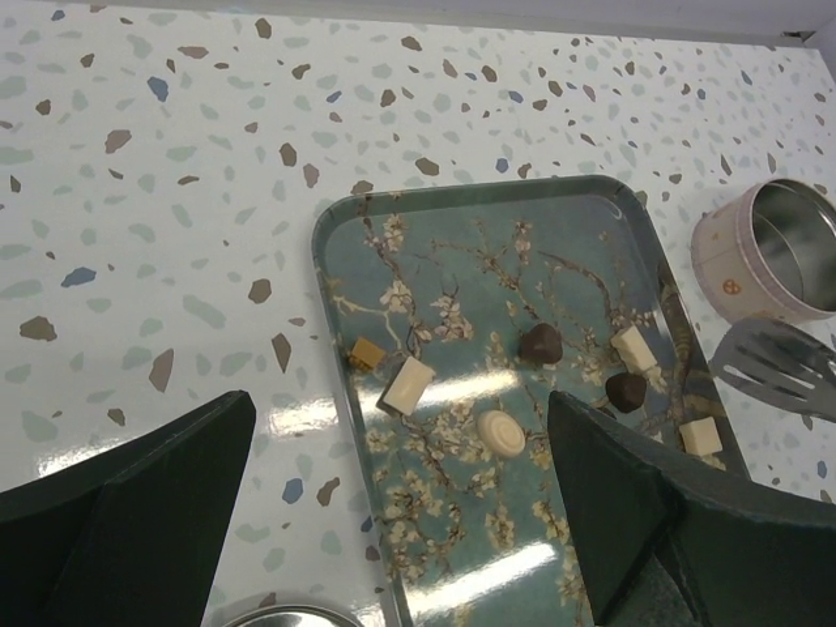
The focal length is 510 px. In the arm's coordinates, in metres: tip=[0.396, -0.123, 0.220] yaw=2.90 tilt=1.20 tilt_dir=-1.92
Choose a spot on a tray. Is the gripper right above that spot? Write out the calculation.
Tray: pixel (439, 273)
Going straight down, the gripper lands at: (322, 455)
Offset right in the picture ≈ 0.079 m
Offset up in the picture ≈ 0.137 m
Picture right, in the arm's axes = (cos(yaw), sin(yaw)) = (cos(2.90), sin(2.90)) = (-0.971, 0.239)
Picture up, in the arm's axes = (-sin(yaw), cos(yaw)) = (-0.239, -0.971)
Move = offset right × picture right + offset up × picture up = 0.079 × (-0.971, 0.239) + 0.137 × (-0.239, -0.971) = (-0.109, -0.114) m
Goal = tip + move = (0.396, -0.123) + (-0.109, -0.114) = (0.287, -0.237) m
Length of the move = √((-0.109)² + (-0.114)²) = 0.158 m
Lined up (within 0.02 m)? 0.158 ≥ 0.02, so no
